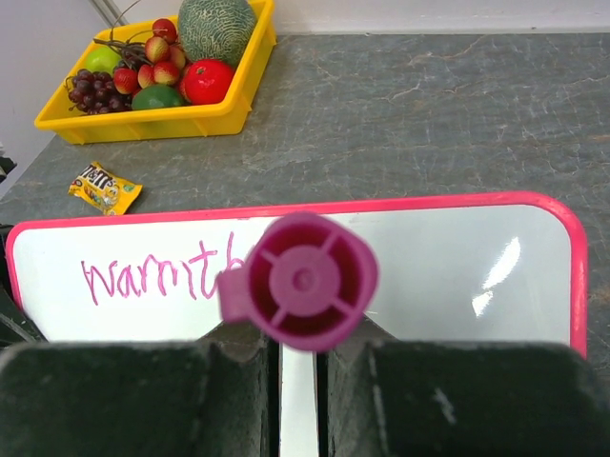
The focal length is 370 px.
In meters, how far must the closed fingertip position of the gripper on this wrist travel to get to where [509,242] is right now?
0.100

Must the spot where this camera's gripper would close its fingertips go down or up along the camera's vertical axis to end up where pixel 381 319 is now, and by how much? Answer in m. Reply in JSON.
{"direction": "down", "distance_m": 0.029}

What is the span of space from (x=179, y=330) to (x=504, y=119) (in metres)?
0.399

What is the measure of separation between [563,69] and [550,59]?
0.072 feet

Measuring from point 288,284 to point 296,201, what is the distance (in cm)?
37.6

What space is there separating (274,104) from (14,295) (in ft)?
1.302

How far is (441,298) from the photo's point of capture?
18.2 centimetres

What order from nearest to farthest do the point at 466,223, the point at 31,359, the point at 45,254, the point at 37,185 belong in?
the point at 31,359 → the point at 466,223 → the point at 45,254 → the point at 37,185

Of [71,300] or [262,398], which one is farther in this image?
[71,300]

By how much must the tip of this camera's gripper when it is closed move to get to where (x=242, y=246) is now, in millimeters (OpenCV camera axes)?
(-33, -8, 67)

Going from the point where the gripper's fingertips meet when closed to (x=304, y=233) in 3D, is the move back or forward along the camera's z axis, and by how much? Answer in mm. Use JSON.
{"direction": "back", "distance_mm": 81}

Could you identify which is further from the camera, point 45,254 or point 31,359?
point 45,254

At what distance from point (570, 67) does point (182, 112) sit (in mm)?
473

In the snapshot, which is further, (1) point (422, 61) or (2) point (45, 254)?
(1) point (422, 61)

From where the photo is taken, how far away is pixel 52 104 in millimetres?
618

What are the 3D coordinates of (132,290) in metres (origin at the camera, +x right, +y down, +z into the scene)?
(-0.112, 0.041, 0.243)

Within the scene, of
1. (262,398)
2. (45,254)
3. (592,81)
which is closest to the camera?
(262,398)

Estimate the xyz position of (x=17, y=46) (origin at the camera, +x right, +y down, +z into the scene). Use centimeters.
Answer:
(-51.0, -32.7, 65.8)

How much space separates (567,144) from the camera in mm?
376

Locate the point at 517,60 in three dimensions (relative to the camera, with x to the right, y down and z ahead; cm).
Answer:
(26.2, -20.7, 45.1)

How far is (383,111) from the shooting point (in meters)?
0.472

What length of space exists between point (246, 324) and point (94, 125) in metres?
0.587

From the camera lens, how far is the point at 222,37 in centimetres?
52.0

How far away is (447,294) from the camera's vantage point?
0.595ft

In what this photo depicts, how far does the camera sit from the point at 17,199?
0.615 metres

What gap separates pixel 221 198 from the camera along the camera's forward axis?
479mm

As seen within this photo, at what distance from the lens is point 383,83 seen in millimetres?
498
